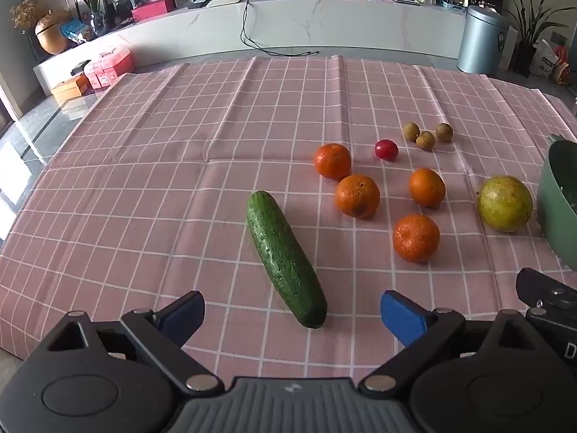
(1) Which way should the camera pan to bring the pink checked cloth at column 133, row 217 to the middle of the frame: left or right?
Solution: Left.
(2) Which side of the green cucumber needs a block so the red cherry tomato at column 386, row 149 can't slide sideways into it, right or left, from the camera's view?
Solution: Right.
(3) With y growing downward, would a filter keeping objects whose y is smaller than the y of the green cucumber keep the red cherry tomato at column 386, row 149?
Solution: Yes.
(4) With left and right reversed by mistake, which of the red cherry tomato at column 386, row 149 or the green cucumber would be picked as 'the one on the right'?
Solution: The green cucumber.
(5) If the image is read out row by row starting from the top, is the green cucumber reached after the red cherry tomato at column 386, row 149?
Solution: Yes.
